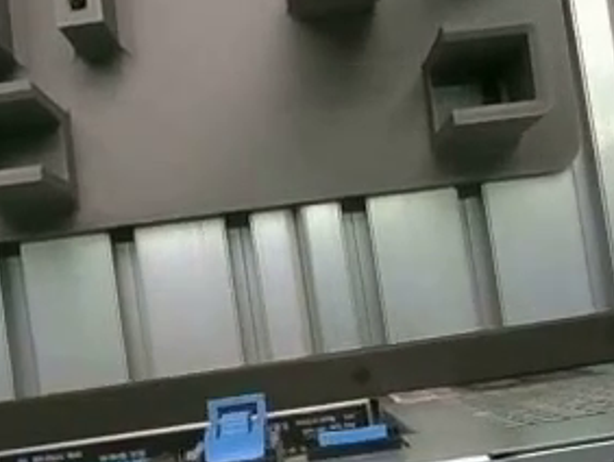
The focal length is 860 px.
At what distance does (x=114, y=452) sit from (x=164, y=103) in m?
0.12

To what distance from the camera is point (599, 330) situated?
273 mm

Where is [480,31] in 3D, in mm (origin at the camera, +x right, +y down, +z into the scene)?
(51, -58, 259)

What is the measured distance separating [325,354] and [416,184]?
6.6 cm

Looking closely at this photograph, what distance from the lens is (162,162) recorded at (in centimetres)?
29.4

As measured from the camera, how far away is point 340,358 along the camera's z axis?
0.27m

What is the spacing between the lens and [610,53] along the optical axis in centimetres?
30.3

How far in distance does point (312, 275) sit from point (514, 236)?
0.07m

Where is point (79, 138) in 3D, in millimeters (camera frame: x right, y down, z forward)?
(-77, -31, 294)

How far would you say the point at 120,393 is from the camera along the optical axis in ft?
0.90

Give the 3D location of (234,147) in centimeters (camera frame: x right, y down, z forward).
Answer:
(-2.5, -2.8, 29.4)

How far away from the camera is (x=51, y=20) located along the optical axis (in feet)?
0.98

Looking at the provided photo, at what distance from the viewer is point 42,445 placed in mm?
269

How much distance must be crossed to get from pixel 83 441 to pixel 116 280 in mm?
56

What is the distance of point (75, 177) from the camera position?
0.29m

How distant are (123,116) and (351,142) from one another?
78 mm

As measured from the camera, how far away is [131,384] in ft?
0.90
